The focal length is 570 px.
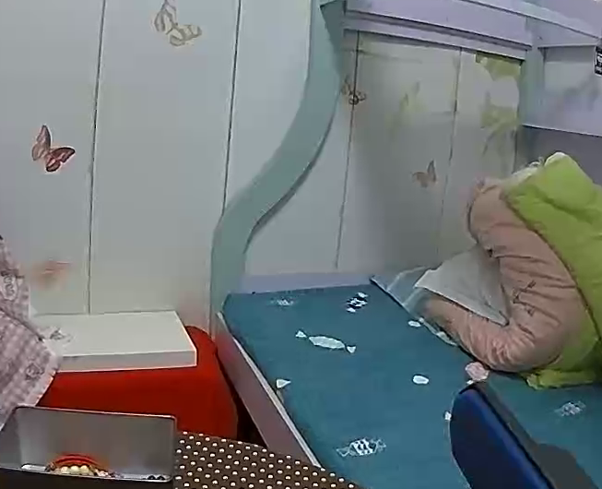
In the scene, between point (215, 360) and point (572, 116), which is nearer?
point (215, 360)

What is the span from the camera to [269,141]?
1713mm

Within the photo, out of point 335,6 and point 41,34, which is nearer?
point 41,34

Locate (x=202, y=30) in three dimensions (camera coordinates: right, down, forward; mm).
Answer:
(-275, -620, 1555)

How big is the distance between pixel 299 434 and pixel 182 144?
91.3cm

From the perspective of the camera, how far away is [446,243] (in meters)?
2.04

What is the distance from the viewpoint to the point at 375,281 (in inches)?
76.44

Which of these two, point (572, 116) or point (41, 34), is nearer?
point (41, 34)

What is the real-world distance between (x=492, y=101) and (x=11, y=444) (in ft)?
6.44

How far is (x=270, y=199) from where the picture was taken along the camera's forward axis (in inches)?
68.38

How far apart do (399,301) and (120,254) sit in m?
0.89

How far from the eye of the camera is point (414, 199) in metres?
1.95

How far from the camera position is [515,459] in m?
0.09

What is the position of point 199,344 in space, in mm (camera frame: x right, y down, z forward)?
(-295, 296, 1645)

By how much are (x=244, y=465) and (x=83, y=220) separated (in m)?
1.23

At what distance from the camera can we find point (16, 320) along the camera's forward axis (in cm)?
128.8

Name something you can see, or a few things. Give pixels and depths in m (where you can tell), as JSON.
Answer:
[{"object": "bunk bed", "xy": [407, 393], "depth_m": 1.260}, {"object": "beads", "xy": [76, 464]}]

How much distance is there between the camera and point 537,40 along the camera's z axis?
195.8 cm
